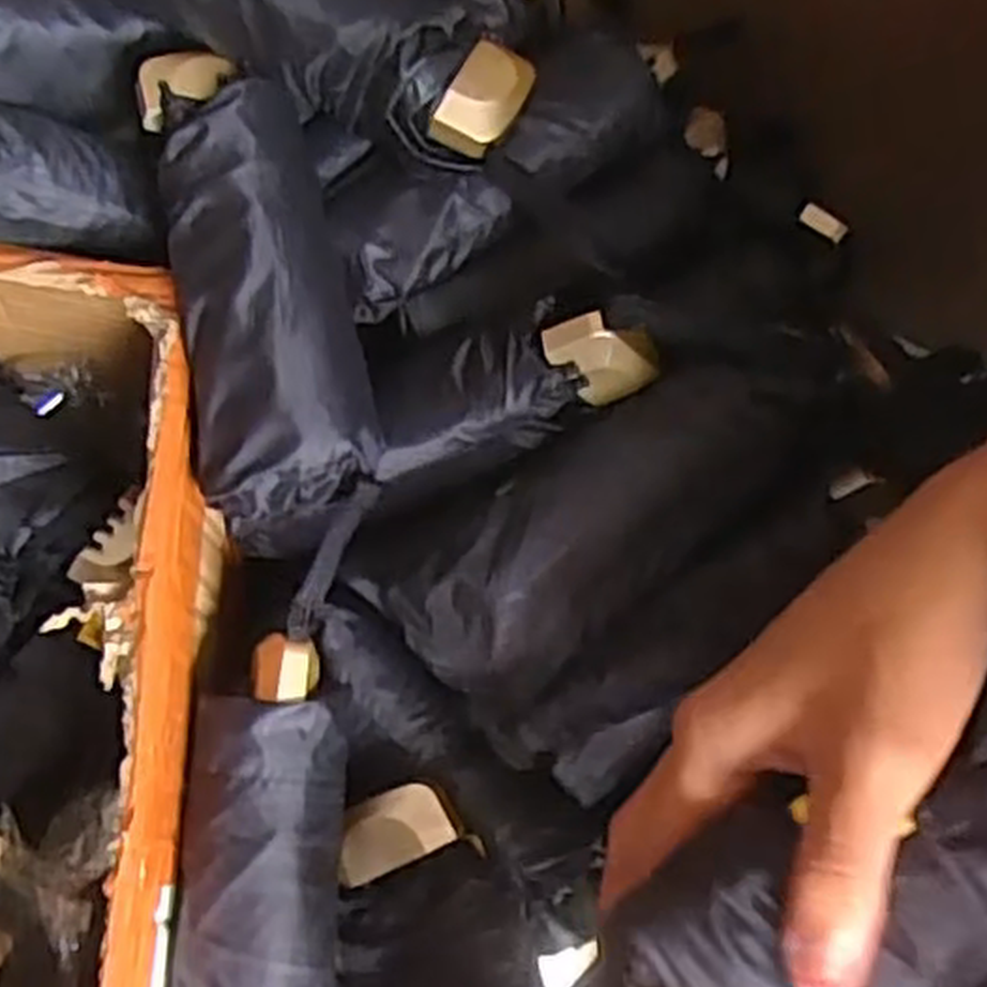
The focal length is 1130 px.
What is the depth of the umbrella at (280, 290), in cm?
40.3
